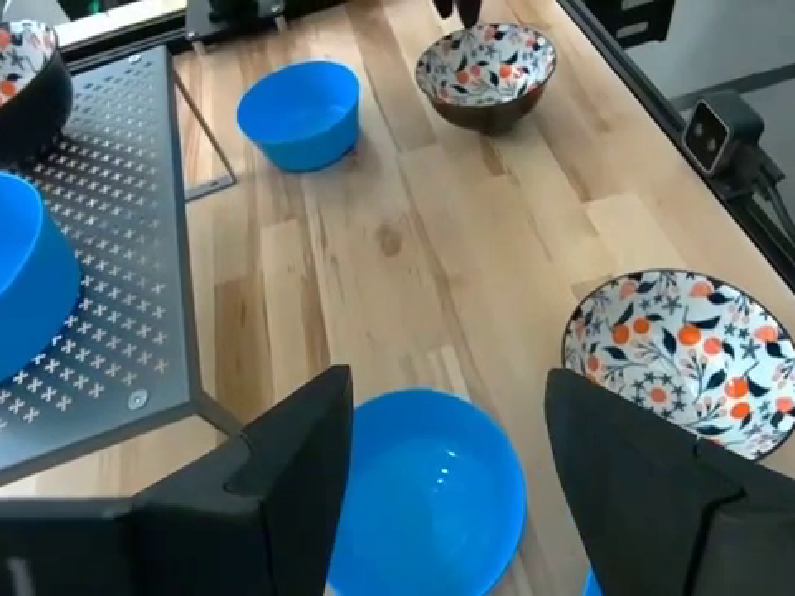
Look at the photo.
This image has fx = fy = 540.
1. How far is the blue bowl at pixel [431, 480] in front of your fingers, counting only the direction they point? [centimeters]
17.6
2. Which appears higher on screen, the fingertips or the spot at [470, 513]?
the fingertips
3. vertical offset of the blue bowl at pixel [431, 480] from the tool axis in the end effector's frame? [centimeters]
down: 16.1
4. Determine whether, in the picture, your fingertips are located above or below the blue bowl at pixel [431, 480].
above
